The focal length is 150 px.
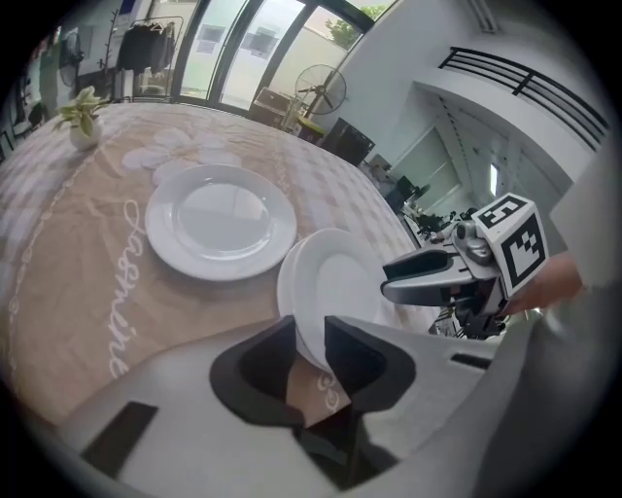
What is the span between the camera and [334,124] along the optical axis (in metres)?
2.096

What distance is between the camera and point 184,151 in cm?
15.0

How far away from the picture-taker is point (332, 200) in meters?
0.265

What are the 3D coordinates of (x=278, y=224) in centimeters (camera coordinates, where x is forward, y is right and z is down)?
(16.0, -3.2, -2.2)

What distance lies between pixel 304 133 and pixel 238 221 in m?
2.348

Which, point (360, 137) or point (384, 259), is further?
point (360, 137)

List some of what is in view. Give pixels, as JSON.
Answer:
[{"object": "small green plant", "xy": [81, 110]}]

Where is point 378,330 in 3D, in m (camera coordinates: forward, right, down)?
(0.074, 0.043, 0.052)

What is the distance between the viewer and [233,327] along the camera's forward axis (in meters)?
0.092

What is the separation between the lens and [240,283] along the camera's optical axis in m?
0.112

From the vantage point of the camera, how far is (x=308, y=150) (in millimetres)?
373

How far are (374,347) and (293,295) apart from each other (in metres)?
0.071

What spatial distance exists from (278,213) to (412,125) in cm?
391.1

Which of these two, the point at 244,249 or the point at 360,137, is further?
the point at 360,137

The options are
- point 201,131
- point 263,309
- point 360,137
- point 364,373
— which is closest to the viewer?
point 364,373

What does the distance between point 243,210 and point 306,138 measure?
236.5cm

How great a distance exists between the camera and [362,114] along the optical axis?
6.611 feet

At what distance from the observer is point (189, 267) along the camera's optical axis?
0.287 ft
